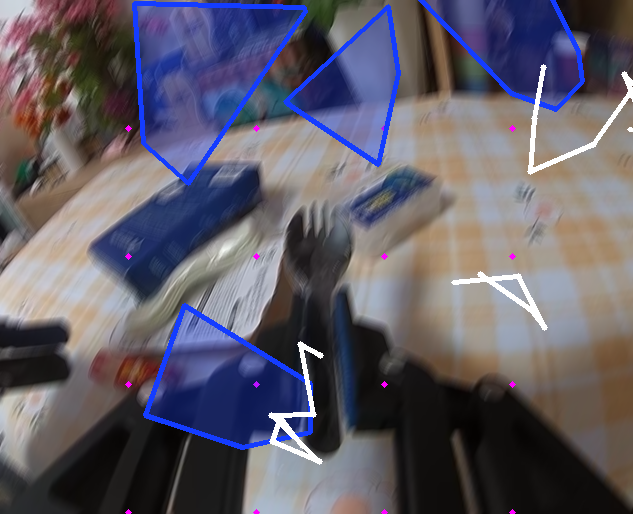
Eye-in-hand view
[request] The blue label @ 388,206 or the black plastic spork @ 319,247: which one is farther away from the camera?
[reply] The blue label
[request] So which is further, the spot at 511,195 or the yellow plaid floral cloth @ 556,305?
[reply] The spot at 511,195
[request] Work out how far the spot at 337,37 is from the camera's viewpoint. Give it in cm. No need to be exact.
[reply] 42 cm
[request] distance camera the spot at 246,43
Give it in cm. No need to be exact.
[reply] 60 cm
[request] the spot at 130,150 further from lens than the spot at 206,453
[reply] Yes
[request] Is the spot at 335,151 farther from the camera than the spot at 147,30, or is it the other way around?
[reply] The spot at 147,30
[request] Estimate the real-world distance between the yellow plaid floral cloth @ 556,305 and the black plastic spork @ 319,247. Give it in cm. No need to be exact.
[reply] 14 cm
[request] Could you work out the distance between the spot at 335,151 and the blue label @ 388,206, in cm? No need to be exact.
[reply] 18 cm
